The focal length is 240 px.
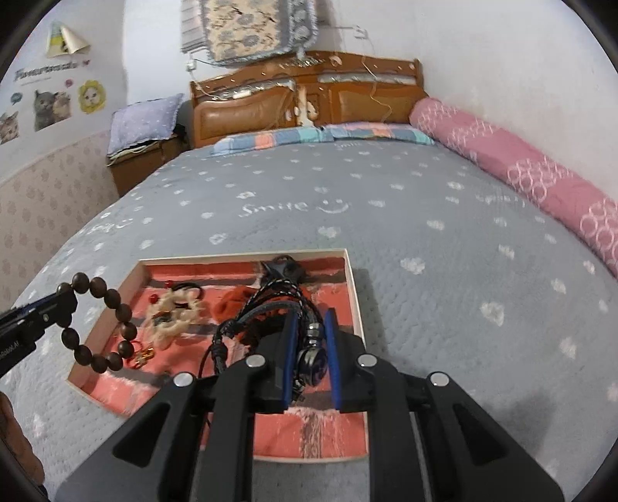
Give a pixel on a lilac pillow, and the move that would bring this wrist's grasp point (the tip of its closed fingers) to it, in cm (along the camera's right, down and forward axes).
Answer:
[142,123], offset (-123.7, -100.0, 110.9)

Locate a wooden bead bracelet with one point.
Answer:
(101, 321)

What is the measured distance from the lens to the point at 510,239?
1.138 ft

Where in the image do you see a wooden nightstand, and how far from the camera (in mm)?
[142, 161], 1333 mm

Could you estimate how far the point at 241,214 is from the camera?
0.51m

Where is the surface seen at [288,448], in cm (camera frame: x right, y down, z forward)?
(-1.7, 15.6, 14.3)

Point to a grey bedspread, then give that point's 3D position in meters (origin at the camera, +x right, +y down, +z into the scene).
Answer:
[425,215], at (0.237, -0.078, 0.444)

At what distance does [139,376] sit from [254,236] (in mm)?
299

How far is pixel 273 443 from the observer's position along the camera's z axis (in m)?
0.15

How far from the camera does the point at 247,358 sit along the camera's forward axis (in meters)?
0.08

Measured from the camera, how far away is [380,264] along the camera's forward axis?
0.33 metres

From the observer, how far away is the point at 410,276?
30.4cm

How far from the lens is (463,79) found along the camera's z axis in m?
0.91

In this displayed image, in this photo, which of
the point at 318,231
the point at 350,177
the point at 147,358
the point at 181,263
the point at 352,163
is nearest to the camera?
the point at 147,358

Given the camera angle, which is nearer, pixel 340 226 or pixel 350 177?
pixel 340 226

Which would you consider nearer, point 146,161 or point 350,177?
point 350,177

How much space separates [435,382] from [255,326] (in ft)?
0.57

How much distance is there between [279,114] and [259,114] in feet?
0.47

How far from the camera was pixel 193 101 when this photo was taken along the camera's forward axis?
1425 millimetres

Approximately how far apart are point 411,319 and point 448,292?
0.07 metres

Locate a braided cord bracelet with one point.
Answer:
(270,305)

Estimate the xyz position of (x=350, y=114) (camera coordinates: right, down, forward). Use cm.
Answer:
(28.3, -96.1, 143.4)
